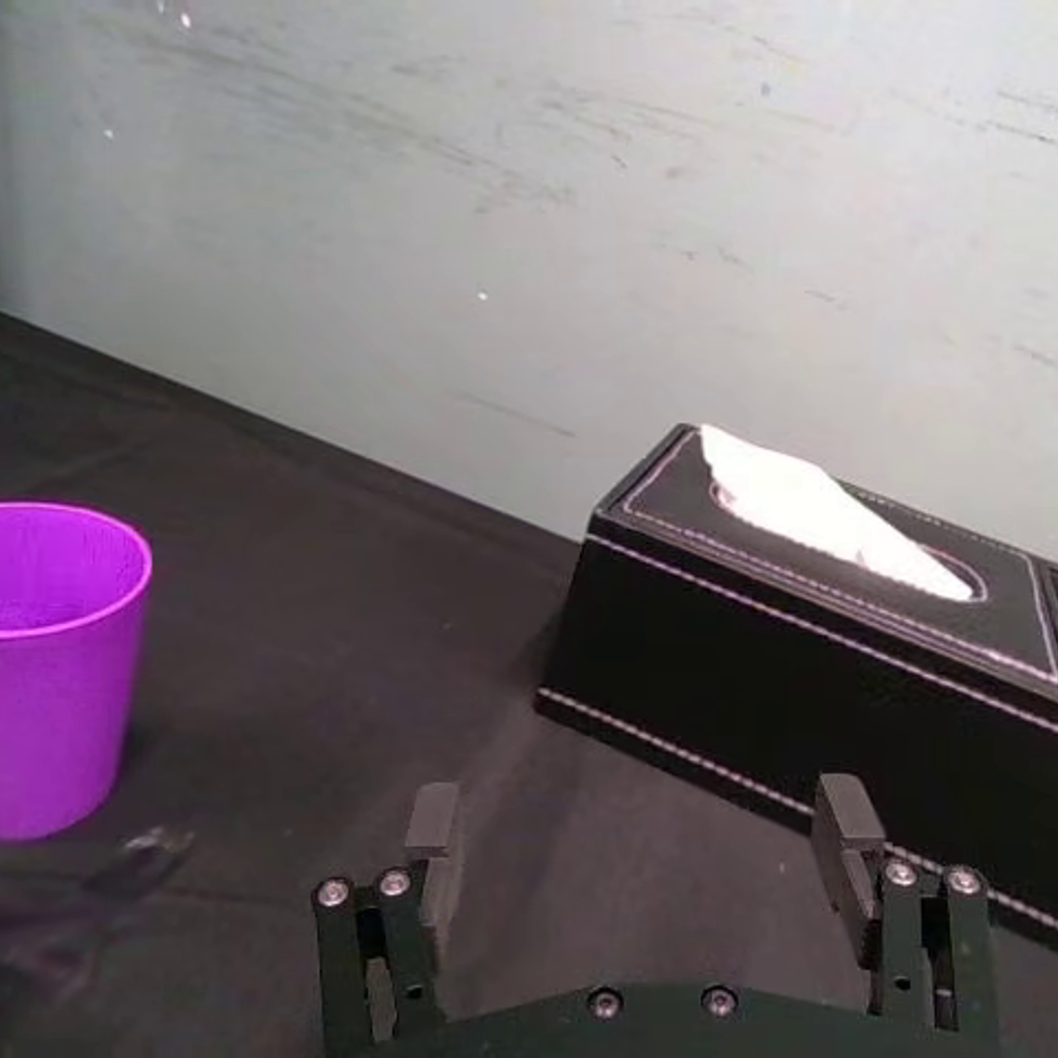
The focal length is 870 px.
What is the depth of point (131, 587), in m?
0.25
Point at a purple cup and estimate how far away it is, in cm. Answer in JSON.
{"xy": [9, 605], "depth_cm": 26.1}
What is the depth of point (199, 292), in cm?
82.7
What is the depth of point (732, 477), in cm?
34.1
